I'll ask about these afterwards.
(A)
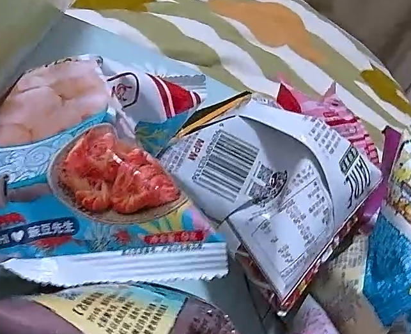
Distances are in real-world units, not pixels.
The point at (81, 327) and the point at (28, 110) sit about 8.1cm from each other.
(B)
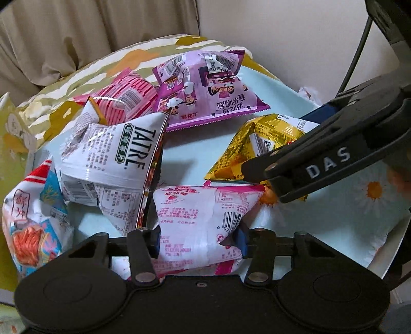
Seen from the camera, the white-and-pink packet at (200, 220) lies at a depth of 11.5cm.
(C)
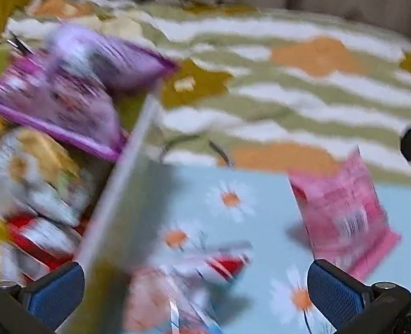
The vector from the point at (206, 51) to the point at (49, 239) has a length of 81.4cm.
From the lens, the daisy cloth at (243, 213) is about 36.1cm away.
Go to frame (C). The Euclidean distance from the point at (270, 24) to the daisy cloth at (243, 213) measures 85.4cm.
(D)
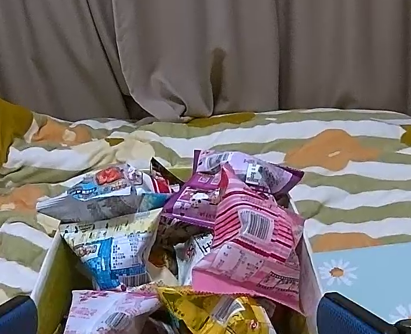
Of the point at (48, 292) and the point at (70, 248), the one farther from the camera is the point at (70, 248).
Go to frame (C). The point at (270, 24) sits 105.5cm from the camera.
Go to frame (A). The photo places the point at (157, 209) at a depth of 13.9cm.
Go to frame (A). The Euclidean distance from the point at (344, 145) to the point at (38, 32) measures 18.0cm.
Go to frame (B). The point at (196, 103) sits 18.9cm from the camera.
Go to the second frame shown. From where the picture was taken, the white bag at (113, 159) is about 12.4cm away.
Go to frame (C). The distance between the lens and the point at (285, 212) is 36.3cm.
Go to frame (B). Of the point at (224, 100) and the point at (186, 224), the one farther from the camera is the point at (224, 100).
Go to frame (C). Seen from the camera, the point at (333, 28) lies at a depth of 107.2cm.
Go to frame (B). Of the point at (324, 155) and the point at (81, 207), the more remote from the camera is the point at (81, 207).
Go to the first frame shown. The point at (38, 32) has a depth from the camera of 26.2cm.
